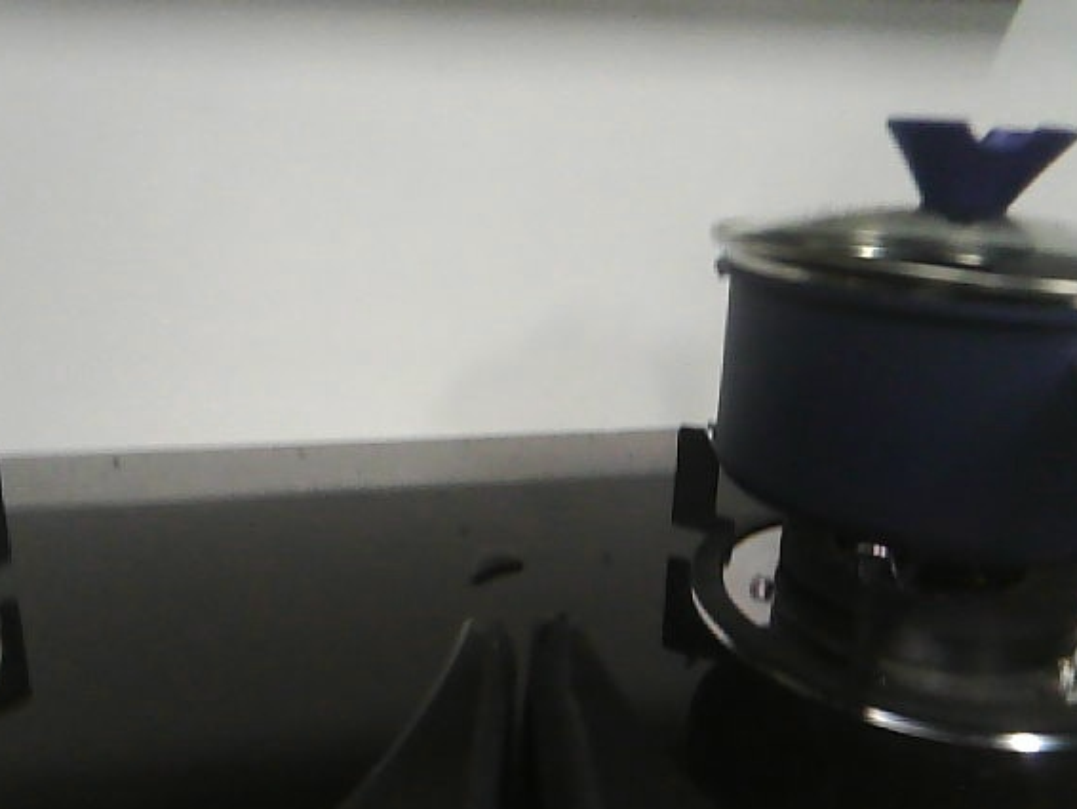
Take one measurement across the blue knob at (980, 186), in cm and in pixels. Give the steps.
True size: about 2.8 cm
Edges: (979, 219), (984, 135)
Size in the image = sqrt((984 - 979)^2 + (219 - 135)^2) = 84 px
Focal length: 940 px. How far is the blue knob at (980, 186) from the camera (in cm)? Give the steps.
Distance from the camera = focal length * true size / size in the image = 940 * 2.8 / 84 = 31.3 cm
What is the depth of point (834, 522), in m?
0.31
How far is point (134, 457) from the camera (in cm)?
54.2
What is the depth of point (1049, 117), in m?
0.62
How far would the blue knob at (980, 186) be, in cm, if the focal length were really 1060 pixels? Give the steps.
Distance from the camera = focal length * true size / size in the image = 1060 * 2.8 / 84 = 35.3 cm
